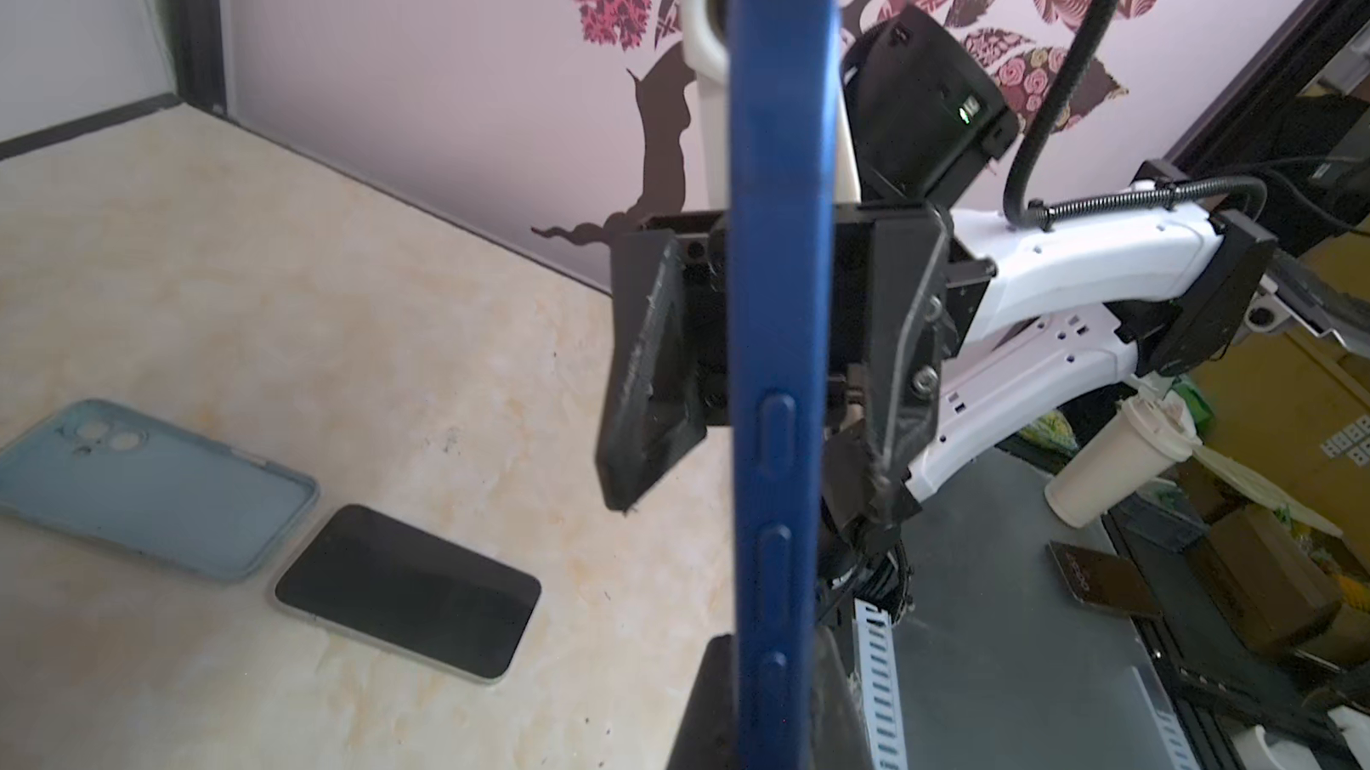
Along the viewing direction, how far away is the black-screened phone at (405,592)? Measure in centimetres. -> 37.8 cm
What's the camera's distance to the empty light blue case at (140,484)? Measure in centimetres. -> 35.7 cm
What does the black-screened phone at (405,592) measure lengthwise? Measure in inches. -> 5.8 in
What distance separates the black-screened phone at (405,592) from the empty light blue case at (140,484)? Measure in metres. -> 0.171 m
